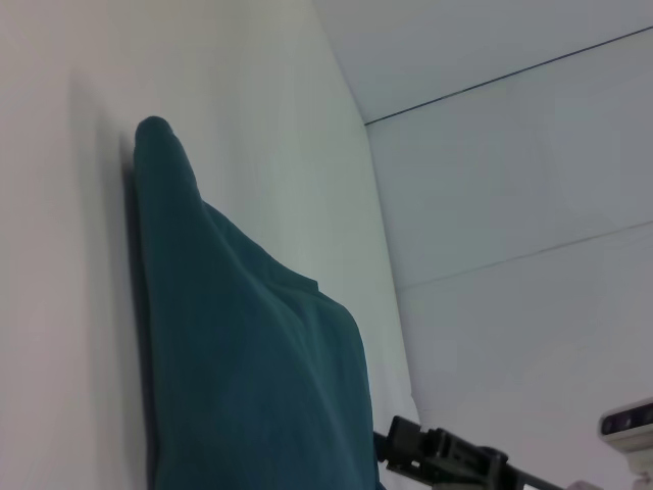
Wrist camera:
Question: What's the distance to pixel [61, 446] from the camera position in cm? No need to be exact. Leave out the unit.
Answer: 21

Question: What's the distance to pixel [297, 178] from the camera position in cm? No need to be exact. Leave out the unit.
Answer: 62

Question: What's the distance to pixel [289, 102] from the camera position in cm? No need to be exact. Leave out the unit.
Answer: 68

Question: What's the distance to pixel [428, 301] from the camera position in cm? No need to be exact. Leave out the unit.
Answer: 101

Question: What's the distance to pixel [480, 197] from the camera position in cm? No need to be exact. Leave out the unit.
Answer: 106

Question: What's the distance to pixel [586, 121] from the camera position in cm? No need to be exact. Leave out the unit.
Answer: 104

